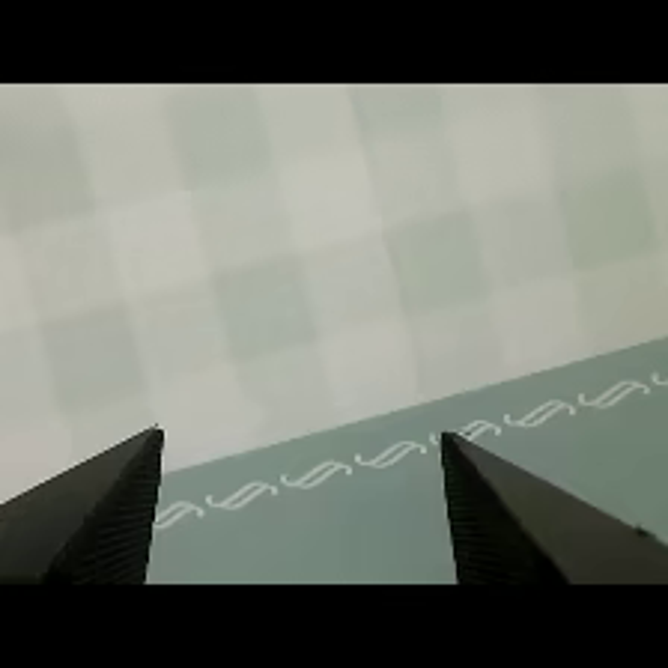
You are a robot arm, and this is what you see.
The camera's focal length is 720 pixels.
Along the viewing direction, how far away is pixel (517, 511)? Tell me briefly.
Roughly 8.9 centimetres.
What is the distance between the camera and pixel (299, 481)? Tell me briefly.
32.3 centimetres.
Along the viewing direction, how far away is pixel (356, 246)? Tell me briefly.
Depth: 31.3 centimetres.
Estimate the camera's range to pixel (427, 192). Tell me briefly.
31.2 centimetres, roughly.
